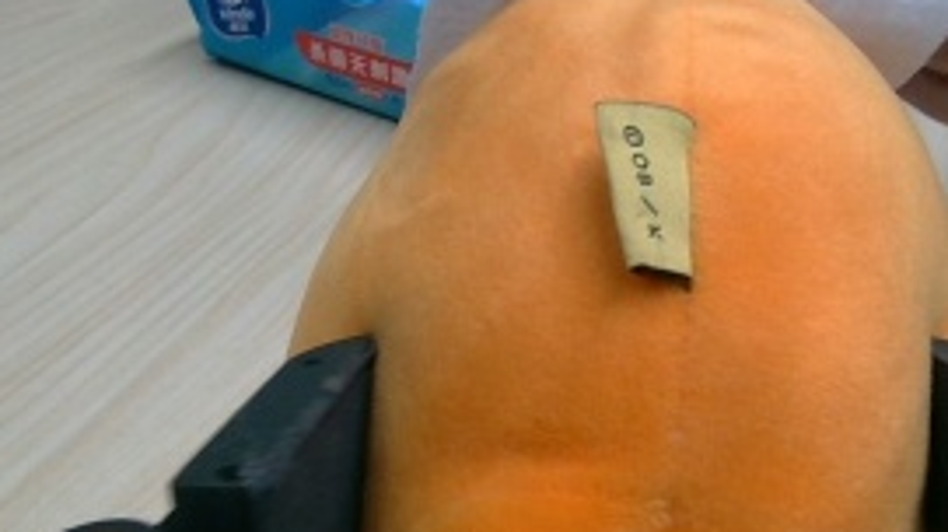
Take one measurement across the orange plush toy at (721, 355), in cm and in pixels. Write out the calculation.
Physical size ≈ 6.0 cm
Edges: (379, 355), (928, 355)
Apparent size = 928 − 379 = 549 px
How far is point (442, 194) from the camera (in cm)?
8.5
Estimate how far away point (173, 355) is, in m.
0.208
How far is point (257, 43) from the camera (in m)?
0.316
